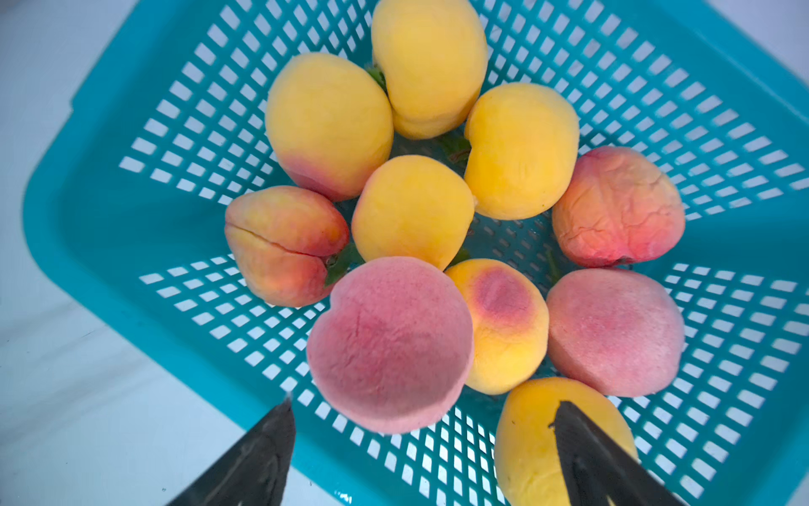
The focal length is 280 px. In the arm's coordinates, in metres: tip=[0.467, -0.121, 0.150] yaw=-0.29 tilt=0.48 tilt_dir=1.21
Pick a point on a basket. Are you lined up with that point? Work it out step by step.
Basket: pixel (161, 148)
Going straight down, the gripper lands at: (417, 404)
Error right in the picture: about -0.132 m
Error up in the picture: about 0.103 m
Picture right, in the arm's axes = (cos(yaw), sin(yaw)) = (cos(-0.29), sin(-0.29)) = (0.958, -0.286)
Picture up, in the arm's axes = (-sin(yaw), cos(yaw)) = (0.286, 0.958)
Move = error right * picture right + error up * picture up = -0.132 * (0.958, -0.286) + 0.103 * (0.286, 0.958) = (-0.097, 0.136) m
Goal = tip + move = (0.467, -0.121) + (-0.097, 0.136) = (0.370, 0.015) m
Length of the move = sqrt((-0.097)^2 + 0.136^2) = 0.167 m
Lined up (within 0.02 m)? 0.167 >= 0.02, so no
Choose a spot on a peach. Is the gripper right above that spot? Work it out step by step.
Peach: pixel (619, 213)
Going straight down, the gripper lands at: (417, 404)
Error right in the picture: about 0.117 m
Error up in the picture: about 0.073 m
Picture right, in the arm's axes = (cos(yaw), sin(yaw)) = (cos(-0.29), sin(-0.29)) = (0.958, -0.286)
Picture up, in the arm's axes = (-sin(yaw), cos(yaw)) = (0.286, 0.958)
Move = error right * picture right + error up * picture up = 0.117 * (0.958, -0.286) + 0.073 * (0.286, 0.958) = (0.133, 0.036) m
Goal = tip + move = (0.467, -0.121) + (0.133, 0.036) = (0.600, -0.085) m
Length of the move = sqrt(0.133^2 + 0.036^2) = 0.138 m
Lined up (within 0.02 m)? 0.138 >= 0.02, so no
